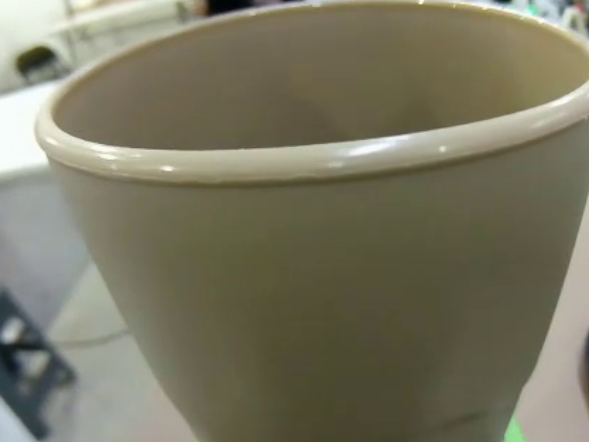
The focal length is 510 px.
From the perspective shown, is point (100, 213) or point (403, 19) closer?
point (100, 213)

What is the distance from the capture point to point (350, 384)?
0.059 meters

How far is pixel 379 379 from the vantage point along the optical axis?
5.9cm

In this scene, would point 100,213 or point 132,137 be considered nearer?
point 100,213

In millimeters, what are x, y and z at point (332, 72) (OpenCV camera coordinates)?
(8, -31, 106)

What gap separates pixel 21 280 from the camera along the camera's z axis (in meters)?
2.087

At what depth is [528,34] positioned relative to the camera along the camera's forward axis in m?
0.078

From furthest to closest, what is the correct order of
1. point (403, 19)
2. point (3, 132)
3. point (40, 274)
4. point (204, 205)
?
1. point (40, 274)
2. point (3, 132)
3. point (403, 19)
4. point (204, 205)

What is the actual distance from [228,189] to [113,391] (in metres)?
1.644

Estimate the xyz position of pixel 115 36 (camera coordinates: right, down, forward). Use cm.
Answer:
(-121.9, -126.4, 322.8)

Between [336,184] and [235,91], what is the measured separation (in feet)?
0.209

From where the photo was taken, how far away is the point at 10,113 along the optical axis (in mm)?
1091

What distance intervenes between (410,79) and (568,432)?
243 millimetres

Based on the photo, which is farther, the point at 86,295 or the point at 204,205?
the point at 86,295

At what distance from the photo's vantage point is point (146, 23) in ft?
10.700

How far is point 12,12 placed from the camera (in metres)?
3.800

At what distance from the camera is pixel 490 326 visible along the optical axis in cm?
5.9

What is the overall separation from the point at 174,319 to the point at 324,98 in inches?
2.59

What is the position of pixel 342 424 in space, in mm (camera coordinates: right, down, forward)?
(6, 27, 64)

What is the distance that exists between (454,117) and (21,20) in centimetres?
481.0

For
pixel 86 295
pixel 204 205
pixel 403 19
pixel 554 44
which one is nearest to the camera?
pixel 204 205

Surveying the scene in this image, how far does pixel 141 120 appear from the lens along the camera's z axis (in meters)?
0.090
